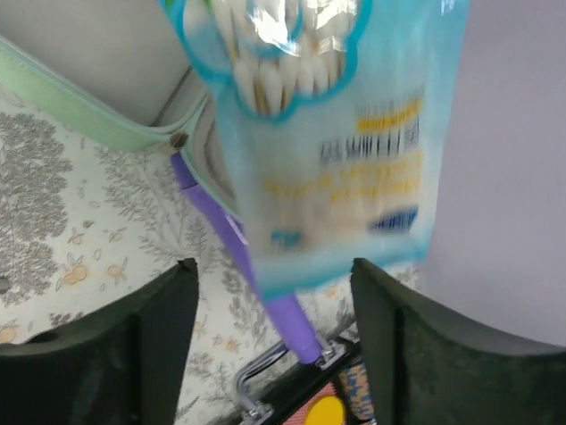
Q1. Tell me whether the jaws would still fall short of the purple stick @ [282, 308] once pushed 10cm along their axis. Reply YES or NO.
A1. NO

